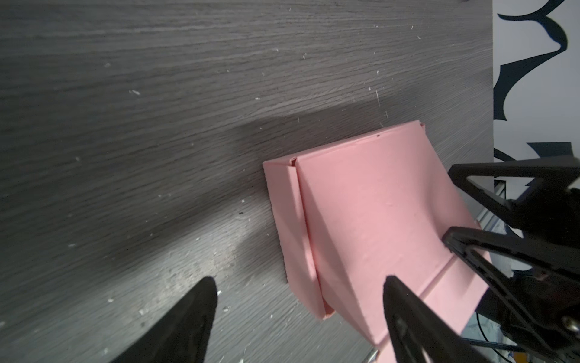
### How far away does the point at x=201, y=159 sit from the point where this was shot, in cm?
Looking through the camera, the point at x=201, y=159 is about 12.7 cm away.

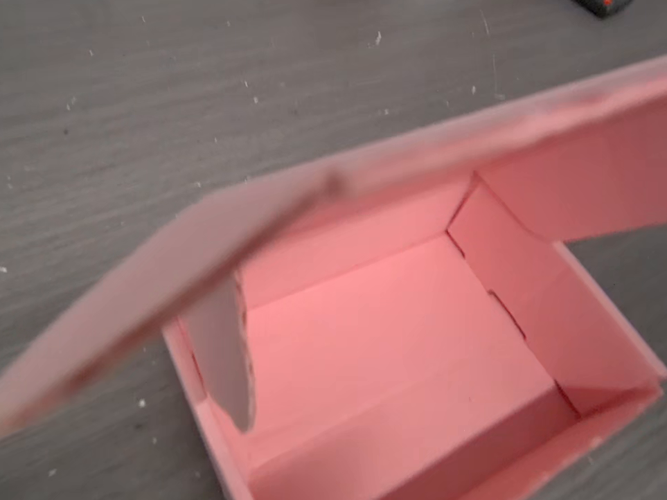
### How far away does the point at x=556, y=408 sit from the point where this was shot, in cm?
Looking through the camera, the point at x=556, y=408 is about 20.4 cm away.

